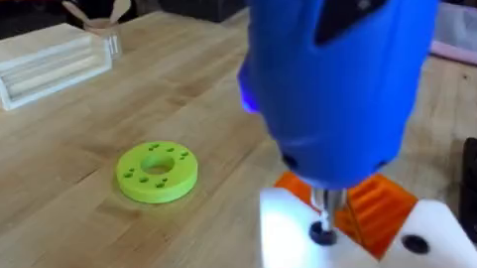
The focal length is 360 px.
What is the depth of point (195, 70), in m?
0.647
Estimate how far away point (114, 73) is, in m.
0.615
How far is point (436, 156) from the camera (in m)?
0.491
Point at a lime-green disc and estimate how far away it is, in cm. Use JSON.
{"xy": [157, 168], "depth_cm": 42.6}
